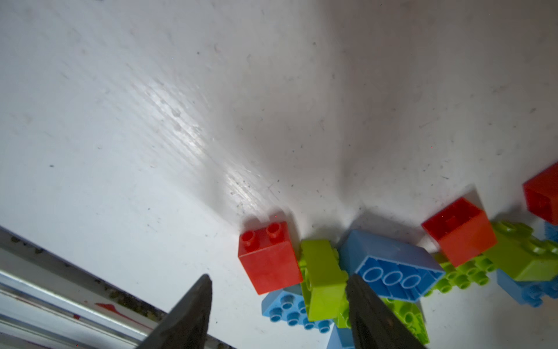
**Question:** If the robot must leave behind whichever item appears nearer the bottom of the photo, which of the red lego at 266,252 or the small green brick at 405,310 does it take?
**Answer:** the red lego

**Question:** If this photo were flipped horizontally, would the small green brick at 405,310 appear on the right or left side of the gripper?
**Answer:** left

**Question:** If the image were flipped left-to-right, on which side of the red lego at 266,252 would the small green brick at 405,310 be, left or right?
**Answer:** left

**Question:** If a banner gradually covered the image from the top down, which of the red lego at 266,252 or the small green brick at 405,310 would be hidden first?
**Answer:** the red lego

